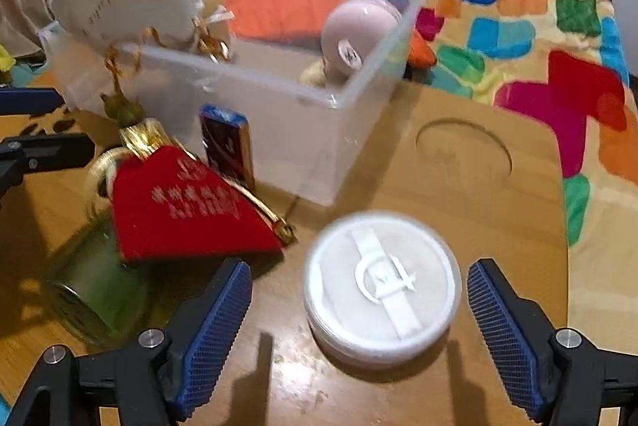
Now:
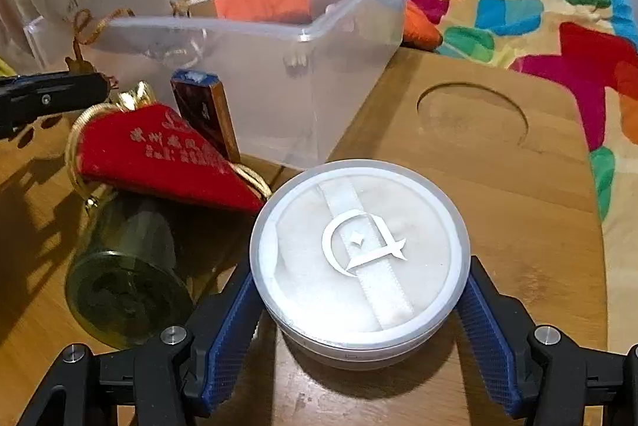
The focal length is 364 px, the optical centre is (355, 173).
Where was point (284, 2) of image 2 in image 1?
[292, 20]
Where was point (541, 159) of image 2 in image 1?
[520, 198]
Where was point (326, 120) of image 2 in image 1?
[342, 161]
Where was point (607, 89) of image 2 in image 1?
[589, 118]
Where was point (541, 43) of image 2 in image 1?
[530, 70]
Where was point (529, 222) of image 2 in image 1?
[506, 254]
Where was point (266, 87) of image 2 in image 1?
[295, 133]
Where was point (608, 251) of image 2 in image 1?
[577, 273]
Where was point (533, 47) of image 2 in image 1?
[522, 73]
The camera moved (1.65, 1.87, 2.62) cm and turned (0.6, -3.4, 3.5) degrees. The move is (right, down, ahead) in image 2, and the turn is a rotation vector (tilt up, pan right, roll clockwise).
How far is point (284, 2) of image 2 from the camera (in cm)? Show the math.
Match in image 1: (292, 20)
Lens distortion: too large to triangulate
Depth ≈ 26.9 cm
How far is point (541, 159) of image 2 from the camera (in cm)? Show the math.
Match in image 1: (520, 198)
Lens distortion: too large to triangulate
Depth ≈ 18.0 cm
